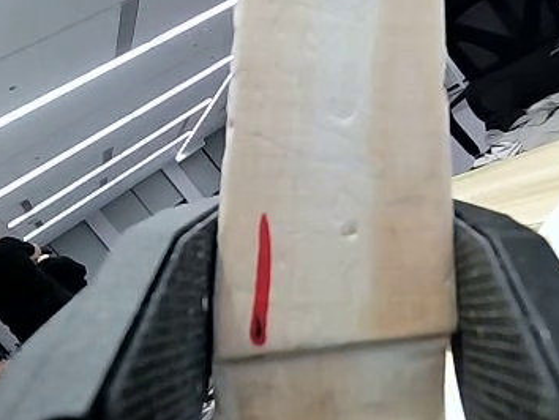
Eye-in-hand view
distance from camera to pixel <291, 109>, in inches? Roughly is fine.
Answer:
~3 in.
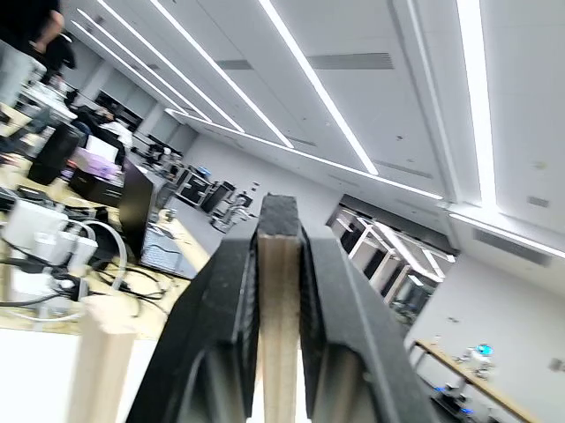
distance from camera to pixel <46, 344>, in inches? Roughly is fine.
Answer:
~14 in.
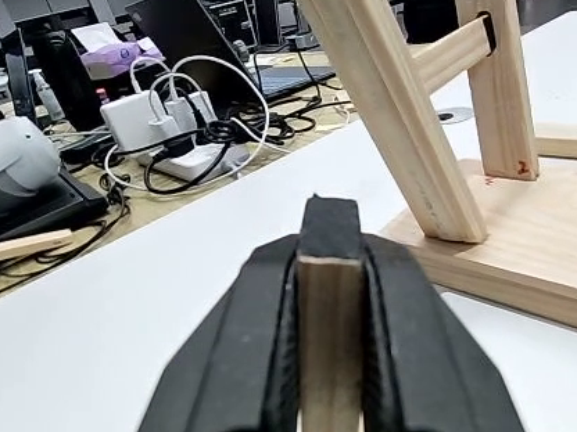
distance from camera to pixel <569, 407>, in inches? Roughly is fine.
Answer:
~7 in.
